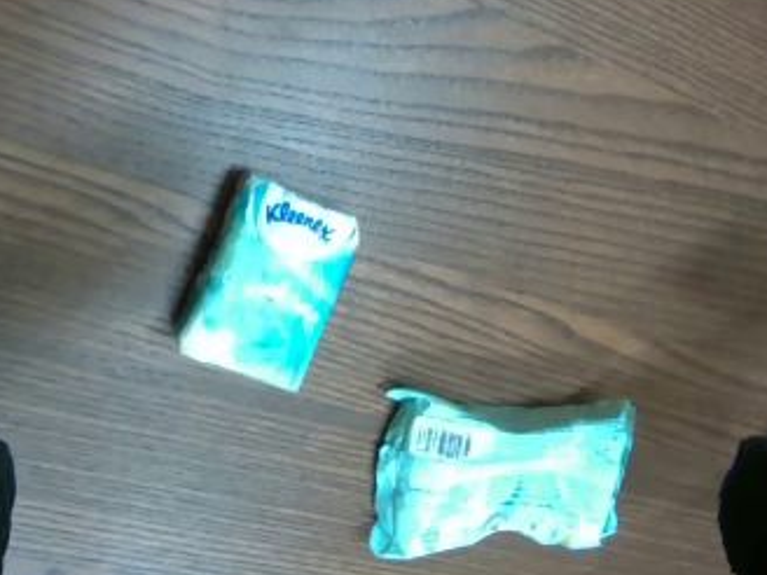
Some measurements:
[request] Compute the x-y correction (gripper frame, no approach) needed to point the gripper at the packet at (487, 468). (Unit: centimeters) Roughly is fine.
[reply] Move the gripper 6 centimeters to the right and 18 centimeters down.
[request] Horizontally speaking, is the barcode at (436, 442) right of the tool tip?
[reply] Yes.
[request] Determine whether the small teal pack at (274, 272) is within 8 centimeters of the end-effector fingertips.
[reply] No.
[request] Distance of the barcode at (436, 442) from the lens? (Unit: centimeters) Roughly is fine.
[reply] It's 33 centimeters away.
